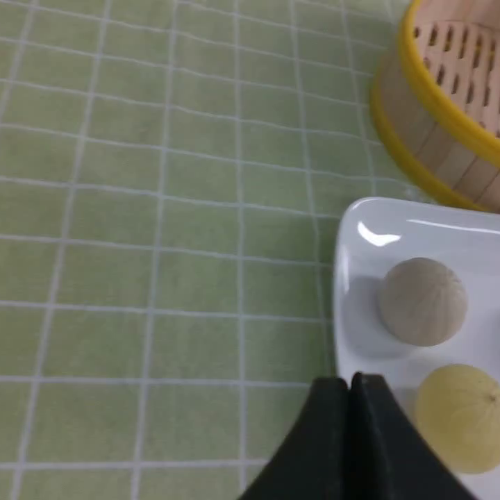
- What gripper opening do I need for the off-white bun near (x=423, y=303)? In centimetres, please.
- Roughly 4.9 centimeters
